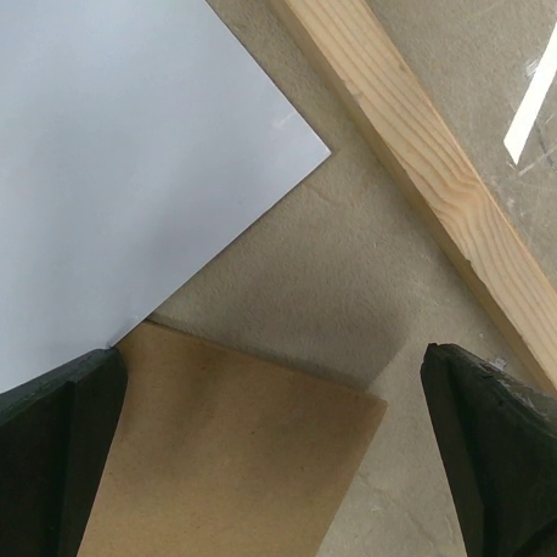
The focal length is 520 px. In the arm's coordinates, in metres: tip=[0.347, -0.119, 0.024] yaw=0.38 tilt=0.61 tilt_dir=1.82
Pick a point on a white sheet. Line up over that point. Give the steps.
White sheet: pixel (46, 138)
Where the gripper would land: (274, 342)
Error right in the image ≈ -0.060 m
Error up in the image ≈ 0.061 m
Image right, in the arm's axes = (cos(yaw), sin(yaw)) = (cos(0.38), sin(0.38)) = (0.929, 0.371)
Image up, in the arm's axes = (-sin(yaw), cos(yaw)) = (-0.371, 0.929)
Move = error right × image right + error up × image up = -0.060 × (0.929, 0.371) + 0.061 × (-0.371, 0.929) = (-0.078, 0.034) m
Target = tip + move = (0.347, -0.119) + (-0.078, 0.034) = (0.269, -0.085) m
Distance to move = √((-0.078)² + 0.034²) = 0.085 m
Lined up already (within 0.02 m)? 0.085 ≥ 0.02, so no
